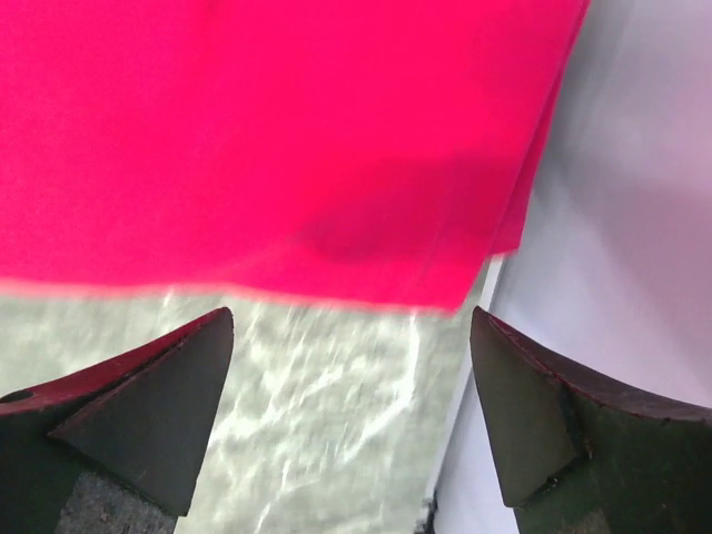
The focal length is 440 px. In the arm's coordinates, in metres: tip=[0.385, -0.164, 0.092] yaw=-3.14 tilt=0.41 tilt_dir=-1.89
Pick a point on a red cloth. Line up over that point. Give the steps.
Red cloth: at (315, 149)
Spot straight below the gripper: (338, 258)
Gap right in the image ≈ -0.008 m
Gap up in the image ≈ 0.048 m
Image right, in the arm's axes = (cos(yaw), sin(yaw)) = (cos(-3.14), sin(-3.14)) = (-1.000, -0.002)
Image up, in the arm's axes = (-sin(yaw), cos(yaw)) = (0.002, -1.000)
Move = gap right × image right + gap up × image up = -0.008 × (-1.000, -0.002) + 0.048 × (0.002, -1.000) = (0.008, -0.048) m
Target = tip + move = (0.385, -0.164) + (0.008, -0.048) = (0.393, -0.212) m
Distance to move = √(0.008² + (-0.048)²) = 0.049 m
Lined up before moving (within 0.02 m)? 0.049 ≥ 0.02, so no
